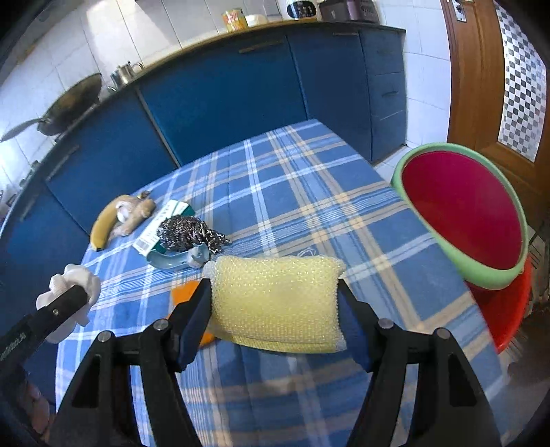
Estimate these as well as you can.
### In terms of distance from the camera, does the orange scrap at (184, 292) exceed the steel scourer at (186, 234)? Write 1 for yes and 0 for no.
0

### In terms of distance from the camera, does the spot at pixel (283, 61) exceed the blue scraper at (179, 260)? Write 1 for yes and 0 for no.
1

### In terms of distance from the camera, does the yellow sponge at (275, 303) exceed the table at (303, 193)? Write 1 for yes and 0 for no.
0

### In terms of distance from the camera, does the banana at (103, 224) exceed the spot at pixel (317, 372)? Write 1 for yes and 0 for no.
1

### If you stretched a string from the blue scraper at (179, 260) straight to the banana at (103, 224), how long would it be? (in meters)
0.262

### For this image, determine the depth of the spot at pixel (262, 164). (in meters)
0.306

